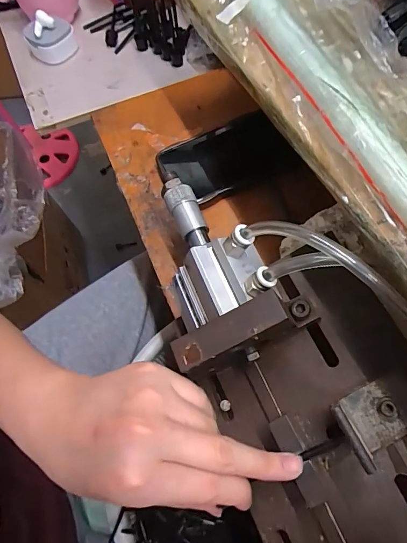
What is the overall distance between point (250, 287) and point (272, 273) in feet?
0.052

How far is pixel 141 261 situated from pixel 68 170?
3.105ft

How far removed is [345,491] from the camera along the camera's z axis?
227mm

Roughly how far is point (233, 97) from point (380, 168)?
259mm

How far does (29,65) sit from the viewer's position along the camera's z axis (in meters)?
0.473

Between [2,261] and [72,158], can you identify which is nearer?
[2,261]

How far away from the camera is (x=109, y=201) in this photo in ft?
4.085

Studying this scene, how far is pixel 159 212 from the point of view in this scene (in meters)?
0.366

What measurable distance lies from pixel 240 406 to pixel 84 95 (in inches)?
15.48

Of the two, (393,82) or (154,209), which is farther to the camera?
(154,209)

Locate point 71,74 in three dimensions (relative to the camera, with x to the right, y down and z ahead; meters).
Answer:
(-0.164, -0.247, 0.459)

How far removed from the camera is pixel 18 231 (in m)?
0.645

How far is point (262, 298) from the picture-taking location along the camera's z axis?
0.208m

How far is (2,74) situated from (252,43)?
1.517 metres

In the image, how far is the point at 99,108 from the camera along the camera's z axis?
0.427 m

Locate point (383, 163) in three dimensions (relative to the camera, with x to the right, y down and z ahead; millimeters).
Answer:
(96, -58, 186)

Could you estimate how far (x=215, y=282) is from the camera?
228 millimetres

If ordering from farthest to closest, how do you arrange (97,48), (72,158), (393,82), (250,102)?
(72,158)
(97,48)
(250,102)
(393,82)

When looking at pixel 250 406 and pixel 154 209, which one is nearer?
pixel 250 406

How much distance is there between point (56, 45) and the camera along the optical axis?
0.443 m

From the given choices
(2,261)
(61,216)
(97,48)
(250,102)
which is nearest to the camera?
(250,102)

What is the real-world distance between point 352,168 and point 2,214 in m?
0.781

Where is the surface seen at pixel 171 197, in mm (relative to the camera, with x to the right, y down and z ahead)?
(-25, -58, 282)
